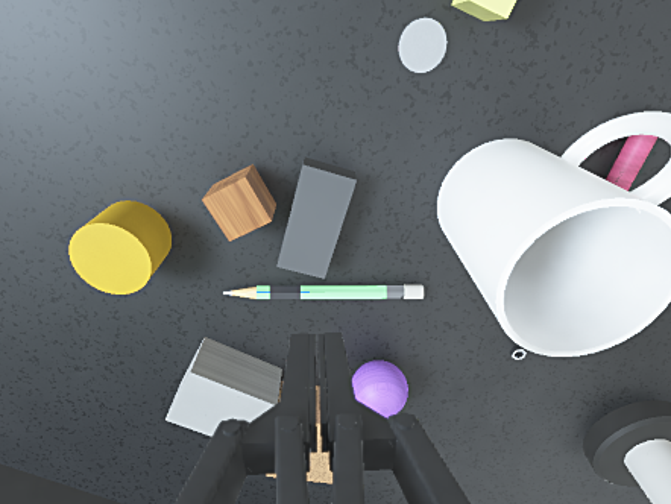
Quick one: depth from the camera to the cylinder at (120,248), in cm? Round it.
23 cm
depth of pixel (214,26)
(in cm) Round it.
22 cm
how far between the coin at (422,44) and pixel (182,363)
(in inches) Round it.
11 in
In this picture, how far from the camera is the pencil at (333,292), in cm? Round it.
28 cm
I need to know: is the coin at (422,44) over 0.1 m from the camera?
Yep
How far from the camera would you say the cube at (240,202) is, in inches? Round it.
9 in
